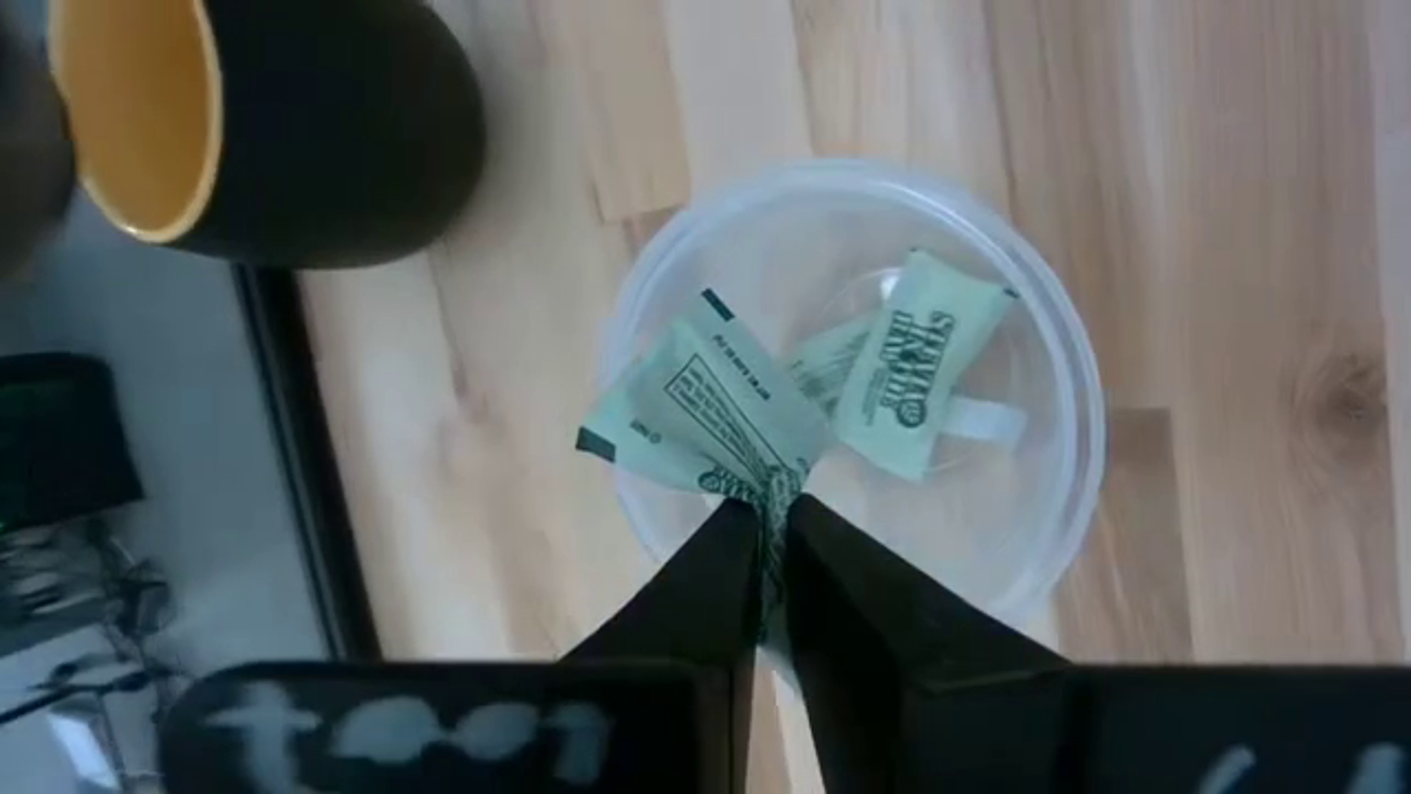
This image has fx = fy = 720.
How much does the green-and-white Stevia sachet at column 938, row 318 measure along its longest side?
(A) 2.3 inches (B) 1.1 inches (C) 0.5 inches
A
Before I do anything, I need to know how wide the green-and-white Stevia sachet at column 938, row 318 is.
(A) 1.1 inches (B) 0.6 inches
A
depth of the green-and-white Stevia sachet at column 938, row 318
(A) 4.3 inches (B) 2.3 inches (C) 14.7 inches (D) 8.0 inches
D
